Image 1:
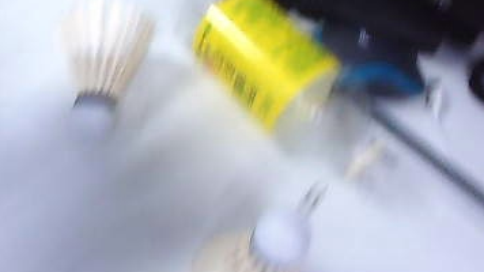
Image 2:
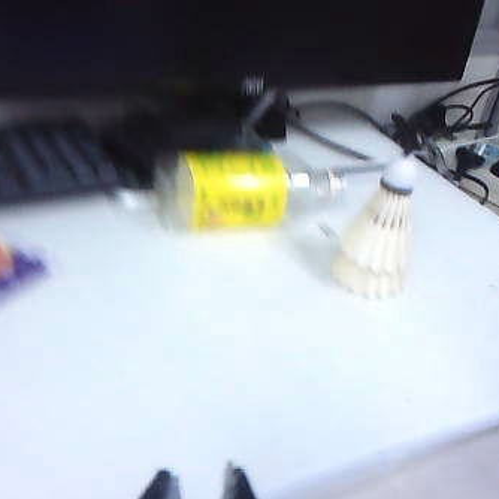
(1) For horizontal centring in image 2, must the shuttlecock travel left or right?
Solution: left
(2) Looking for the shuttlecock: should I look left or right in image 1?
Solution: left
